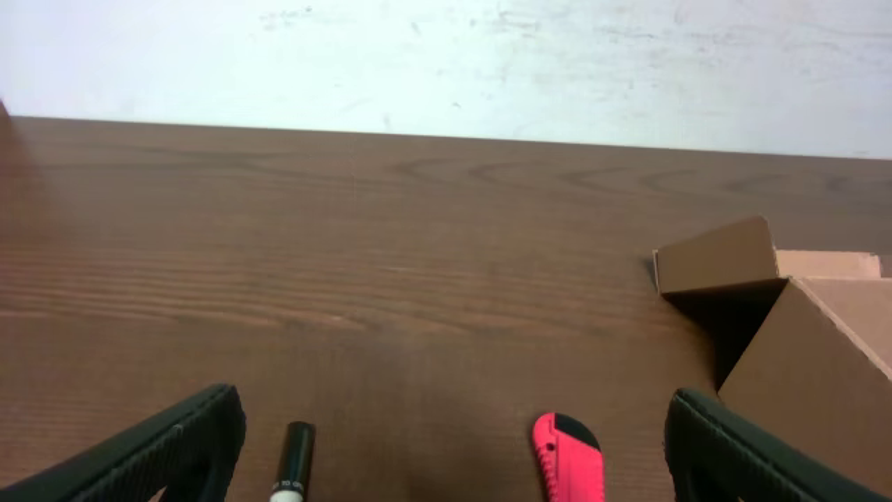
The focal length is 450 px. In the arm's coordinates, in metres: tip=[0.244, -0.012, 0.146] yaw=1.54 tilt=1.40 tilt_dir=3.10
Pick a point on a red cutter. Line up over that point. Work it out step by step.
Red cutter: at (565, 444)
Where the gripper would land: below the picture
Gap right in the picture ≈ 0.072 m
Gap up in the picture ≈ 0.078 m
Picture right, in the arm's axes = (cos(yaw), sin(yaw)) = (cos(1.54), sin(1.54)) = (0.031, 1.000)
Picture up, in the arm's axes = (-sin(yaw), cos(yaw)) = (-1.000, 0.031)
Move = gap right × picture right + gap up × picture up = 0.072 × (0.031, 1.000) + 0.078 × (-1.000, 0.031) = (-0.076, 0.074) m
Goal = tip + move = (0.244, -0.012) + (-0.076, 0.074) = (0.168, 0.062) m
Distance to move = √((-0.076)² + 0.074²) = 0.106 m
Already lined up (within 0.02 m)? 0.106 ≥ 0.02, so no
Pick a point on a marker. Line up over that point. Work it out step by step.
Marker: at (296, 462)
Where the gripper would land: below the picture
Gap right in the picture ≈ -0.069 m
Gap up in the picture ≈ 0.065 m
Picture right, in the arm's axes = (cos(yaw), sin(yaw)) = (cos(1.54), sin(1.54)) = (0.031, 1.000)
Picture up, in the arm's axes = (-sin(yaw), cos(yaw)) = (-1.000, 0.031)
Move = gap right × picture right + gap up × picture up = -0.069 × (0.031, 1.000) + 0.065 × (-1.000, 0.031) = (-0.067, -0.067) m
Goal = tip + move = (0.244, -0.012) + (-0.067, -0.067) = (0.177, -0.079) m
Distance to move = √((-0.067)² + (-0.067)²) = 0.095 m
Already lined up (within 0.02 m)? 0.095 ≥ 0.02, so no
